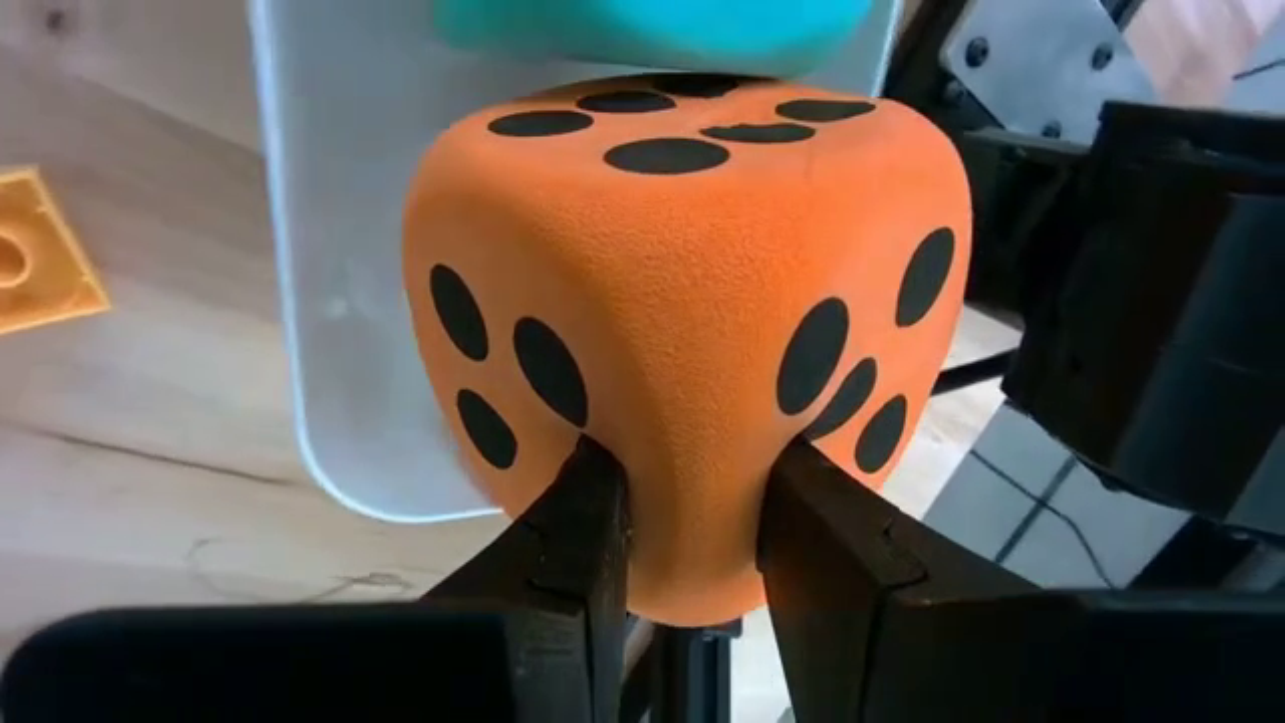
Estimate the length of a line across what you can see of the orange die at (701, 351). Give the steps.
Physical span: about 9.7 cm
Edges: (420, 351), (948, 351)
Span in the image = 948 - 420 = 528 px
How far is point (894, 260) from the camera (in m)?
0.095
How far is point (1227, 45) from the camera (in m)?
0.282
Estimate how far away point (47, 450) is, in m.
0.176
